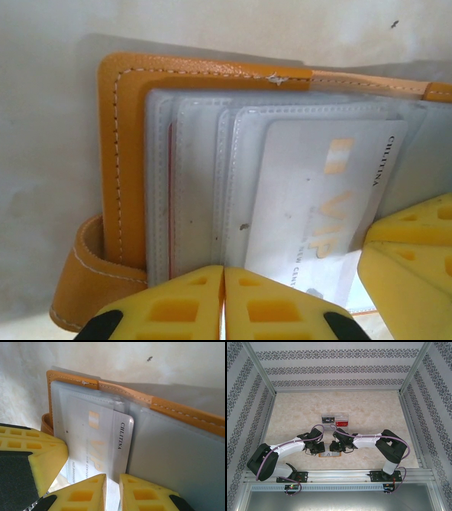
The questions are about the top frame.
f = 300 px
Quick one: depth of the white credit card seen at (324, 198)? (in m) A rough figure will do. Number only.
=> 0.09
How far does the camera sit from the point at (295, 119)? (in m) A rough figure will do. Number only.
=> 0.08
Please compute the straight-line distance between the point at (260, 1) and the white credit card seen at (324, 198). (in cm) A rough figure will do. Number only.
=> 6
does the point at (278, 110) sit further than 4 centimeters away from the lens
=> yes
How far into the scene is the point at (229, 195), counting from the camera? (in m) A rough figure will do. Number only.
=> 0.08
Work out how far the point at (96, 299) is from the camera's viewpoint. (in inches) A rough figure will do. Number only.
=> 3
